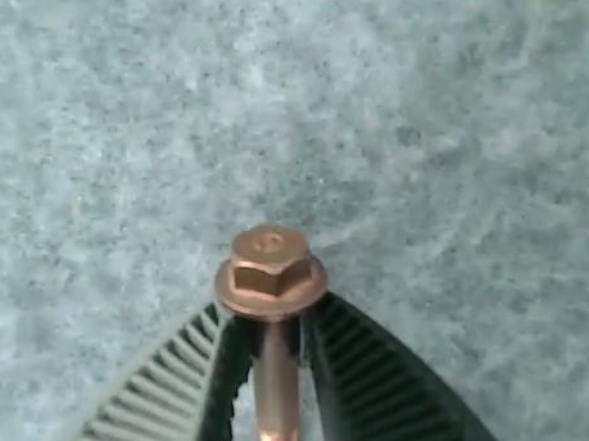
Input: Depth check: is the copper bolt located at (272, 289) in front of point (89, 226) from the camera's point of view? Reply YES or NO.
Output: YES
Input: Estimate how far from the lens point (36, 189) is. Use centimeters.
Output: 14 centimeters
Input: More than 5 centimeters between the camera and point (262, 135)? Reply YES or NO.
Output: YES
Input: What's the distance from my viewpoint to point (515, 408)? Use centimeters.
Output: 14 centimeters
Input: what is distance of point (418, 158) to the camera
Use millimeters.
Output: 131 millimeters
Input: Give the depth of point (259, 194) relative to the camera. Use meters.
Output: 0.13 meters
